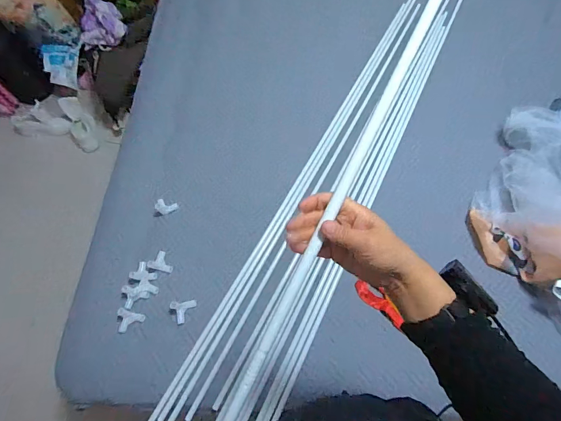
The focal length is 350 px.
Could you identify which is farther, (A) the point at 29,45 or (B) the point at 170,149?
(A) the point at 29,45

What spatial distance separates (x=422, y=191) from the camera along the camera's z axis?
1.079 meters

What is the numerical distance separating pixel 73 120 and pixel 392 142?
1.612 metres

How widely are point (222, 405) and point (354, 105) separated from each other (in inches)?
38.99

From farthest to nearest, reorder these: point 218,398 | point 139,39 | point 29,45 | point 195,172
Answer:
point 29,45, point 139,39, point 195,172, point 218,398

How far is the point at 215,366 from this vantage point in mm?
904

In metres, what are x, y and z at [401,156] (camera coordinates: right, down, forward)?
(0.403, -0.181, 1.116)

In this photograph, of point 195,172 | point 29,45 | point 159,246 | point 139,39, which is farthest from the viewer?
point 29,45

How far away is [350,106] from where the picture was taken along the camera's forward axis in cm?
119.7

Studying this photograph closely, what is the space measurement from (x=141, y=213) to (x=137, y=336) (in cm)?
35.0

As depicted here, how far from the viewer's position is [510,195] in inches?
37.29

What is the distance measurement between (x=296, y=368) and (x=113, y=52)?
1636 mm

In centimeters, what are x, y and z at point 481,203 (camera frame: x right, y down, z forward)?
(60.3, -2.2, 99.2)

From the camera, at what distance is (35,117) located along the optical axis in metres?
1.837

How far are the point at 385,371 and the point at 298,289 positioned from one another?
0.296m

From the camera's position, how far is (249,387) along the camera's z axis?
87.2 cm

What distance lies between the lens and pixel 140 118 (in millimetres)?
1287

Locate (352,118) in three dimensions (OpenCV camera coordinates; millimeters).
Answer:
(253, -323, 1178)

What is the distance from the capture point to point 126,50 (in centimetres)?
166.0

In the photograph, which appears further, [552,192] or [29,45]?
[29,45]

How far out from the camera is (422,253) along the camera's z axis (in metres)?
1.007

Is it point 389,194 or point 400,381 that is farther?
point 389,194

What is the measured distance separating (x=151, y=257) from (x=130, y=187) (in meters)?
0.253
